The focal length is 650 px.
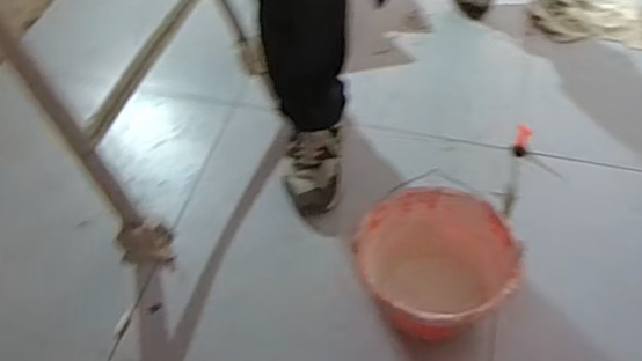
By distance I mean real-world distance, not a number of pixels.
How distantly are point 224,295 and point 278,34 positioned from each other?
462 millimetres

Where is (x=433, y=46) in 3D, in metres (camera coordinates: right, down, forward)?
(0.265, -0.314, 1.529)

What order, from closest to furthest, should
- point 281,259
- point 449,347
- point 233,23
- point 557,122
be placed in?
point 449,347, point 281,259, point 557,122, point 233,23

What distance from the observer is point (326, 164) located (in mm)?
1250

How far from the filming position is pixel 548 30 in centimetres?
152.5

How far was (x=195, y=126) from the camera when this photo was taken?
4.615ft

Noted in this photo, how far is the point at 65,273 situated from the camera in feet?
4.097

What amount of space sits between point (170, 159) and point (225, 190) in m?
0.142

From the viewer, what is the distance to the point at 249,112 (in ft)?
4.657

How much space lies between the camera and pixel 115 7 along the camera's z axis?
1.657 meters

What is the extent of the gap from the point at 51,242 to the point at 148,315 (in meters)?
0.289

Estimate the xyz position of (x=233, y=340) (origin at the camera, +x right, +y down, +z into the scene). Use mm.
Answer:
(-147, 269, 1094)

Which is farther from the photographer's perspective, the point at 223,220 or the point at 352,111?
the point at 352,111

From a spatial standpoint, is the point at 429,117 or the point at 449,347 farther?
the point at 429,117

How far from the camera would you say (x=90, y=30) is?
1647 mm

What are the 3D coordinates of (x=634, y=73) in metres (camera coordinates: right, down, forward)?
(0.689, -0.235, 1.431)

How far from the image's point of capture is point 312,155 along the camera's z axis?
1250mm

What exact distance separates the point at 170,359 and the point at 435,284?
1.499 ft

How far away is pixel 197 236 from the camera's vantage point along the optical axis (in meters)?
1.225

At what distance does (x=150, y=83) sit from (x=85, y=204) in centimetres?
37.4

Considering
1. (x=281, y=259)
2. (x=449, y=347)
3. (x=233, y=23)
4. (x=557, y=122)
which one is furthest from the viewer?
(x=233, y=23)

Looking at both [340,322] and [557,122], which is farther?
[557,122]

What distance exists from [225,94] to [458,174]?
602 mm
